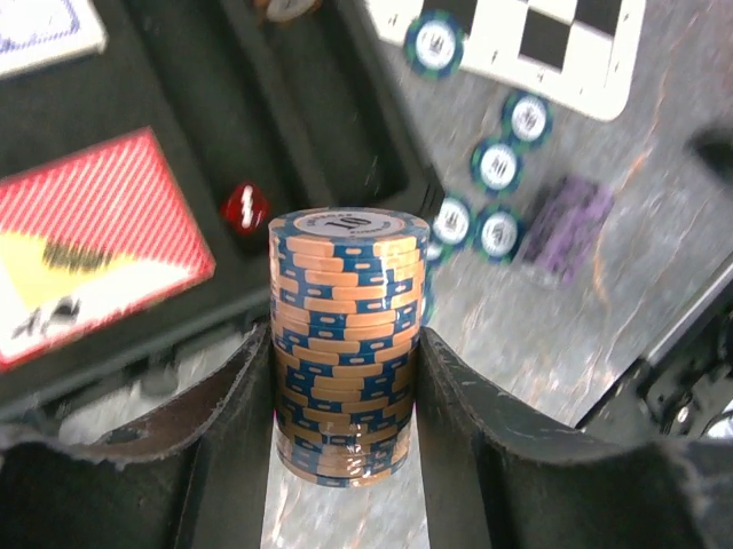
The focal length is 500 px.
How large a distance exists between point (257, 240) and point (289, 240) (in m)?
0.136

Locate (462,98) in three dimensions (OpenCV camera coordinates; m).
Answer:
(0.062, -0.115, 0.325)

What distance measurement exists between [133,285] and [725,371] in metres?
0.432

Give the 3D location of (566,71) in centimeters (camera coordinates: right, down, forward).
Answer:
(13.9, -14.2, 34.8)

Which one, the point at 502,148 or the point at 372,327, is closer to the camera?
the point at 372,327

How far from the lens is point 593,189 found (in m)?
0.316

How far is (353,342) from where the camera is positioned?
4.38 inches

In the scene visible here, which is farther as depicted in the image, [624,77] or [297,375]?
[624,77]

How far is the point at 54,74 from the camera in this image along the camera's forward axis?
0.655ft

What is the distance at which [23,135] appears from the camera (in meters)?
0.197

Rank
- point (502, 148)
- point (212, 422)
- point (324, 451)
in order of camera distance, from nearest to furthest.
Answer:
point (212, 422)
point (324, 451)
point (502, 148)

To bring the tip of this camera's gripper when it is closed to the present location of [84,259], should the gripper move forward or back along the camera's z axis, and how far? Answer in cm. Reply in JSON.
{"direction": "forward", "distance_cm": 4.7}

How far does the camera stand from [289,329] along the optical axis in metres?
0.116

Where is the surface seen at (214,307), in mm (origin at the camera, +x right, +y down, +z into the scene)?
(-67, 14, 217)

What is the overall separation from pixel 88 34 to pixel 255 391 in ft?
0.609

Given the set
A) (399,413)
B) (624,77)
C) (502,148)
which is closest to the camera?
(399,413)

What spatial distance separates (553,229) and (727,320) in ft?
0.632

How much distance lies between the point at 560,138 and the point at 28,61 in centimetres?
31.4

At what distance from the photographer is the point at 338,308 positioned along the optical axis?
4.29 inches

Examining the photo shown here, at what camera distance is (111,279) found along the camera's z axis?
0.199 m

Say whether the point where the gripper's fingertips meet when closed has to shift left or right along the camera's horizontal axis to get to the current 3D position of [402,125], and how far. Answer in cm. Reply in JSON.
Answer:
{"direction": "right", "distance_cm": 2.4}

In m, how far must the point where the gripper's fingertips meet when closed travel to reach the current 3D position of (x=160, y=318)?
0.103

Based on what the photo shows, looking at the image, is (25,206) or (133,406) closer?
(25,206)

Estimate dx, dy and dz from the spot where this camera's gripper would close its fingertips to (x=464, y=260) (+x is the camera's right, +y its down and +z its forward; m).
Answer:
(0.071, -0.029, 0.183)

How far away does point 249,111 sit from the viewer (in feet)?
0.798

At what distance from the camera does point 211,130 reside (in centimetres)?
23.8

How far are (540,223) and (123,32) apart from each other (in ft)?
0.842
